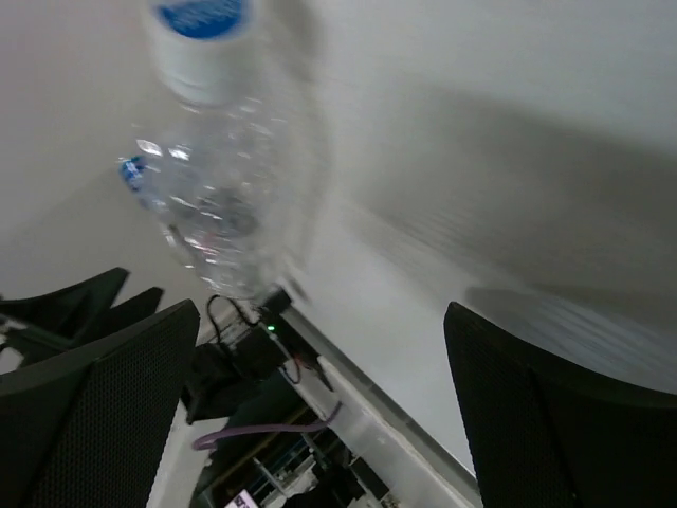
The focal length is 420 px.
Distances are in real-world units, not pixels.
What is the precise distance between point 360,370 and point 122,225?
1.653 feet

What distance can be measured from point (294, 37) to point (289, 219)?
138mm

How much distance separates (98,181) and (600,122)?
70.0 centimetres

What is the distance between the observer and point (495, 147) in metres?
0.10

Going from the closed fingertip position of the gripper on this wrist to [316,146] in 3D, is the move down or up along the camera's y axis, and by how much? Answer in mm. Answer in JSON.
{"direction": "up", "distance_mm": 64}

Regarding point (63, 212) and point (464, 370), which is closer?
point (464, 370)

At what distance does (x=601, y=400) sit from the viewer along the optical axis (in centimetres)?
6.4

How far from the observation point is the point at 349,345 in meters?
0.34

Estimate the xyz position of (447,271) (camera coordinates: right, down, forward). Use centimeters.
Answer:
(3.9, 0.4, 14.8)

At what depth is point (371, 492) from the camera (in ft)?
2.54

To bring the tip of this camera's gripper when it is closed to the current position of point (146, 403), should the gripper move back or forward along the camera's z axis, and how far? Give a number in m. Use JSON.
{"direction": "back", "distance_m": 0.041}

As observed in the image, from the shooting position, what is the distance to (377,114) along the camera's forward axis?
12.7 centimetres

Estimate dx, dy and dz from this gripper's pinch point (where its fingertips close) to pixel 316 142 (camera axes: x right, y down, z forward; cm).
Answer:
(-0.3, -6.5, 2.0)

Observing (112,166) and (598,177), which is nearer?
(598,177)

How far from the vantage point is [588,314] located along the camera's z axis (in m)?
0.10

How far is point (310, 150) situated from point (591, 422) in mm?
146

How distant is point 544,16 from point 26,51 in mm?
629

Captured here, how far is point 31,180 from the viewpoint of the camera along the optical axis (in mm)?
569

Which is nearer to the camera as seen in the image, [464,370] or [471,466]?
[464,370]

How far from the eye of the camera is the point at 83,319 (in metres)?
0.37

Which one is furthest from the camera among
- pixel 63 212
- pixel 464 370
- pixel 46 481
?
pixel 63 212

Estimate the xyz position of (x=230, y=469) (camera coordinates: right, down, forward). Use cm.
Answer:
(-72.8, 139.8, 275.1)

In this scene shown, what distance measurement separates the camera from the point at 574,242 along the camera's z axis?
95 millimetres

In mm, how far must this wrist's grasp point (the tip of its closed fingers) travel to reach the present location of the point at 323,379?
420

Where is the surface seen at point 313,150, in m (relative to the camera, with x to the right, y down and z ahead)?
(-0.011, -0.047, 0.177)

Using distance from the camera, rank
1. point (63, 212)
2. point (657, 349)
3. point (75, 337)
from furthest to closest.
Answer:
point (63, 212), point (75, 337), point (657, 349)

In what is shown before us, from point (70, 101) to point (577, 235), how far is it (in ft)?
2.15
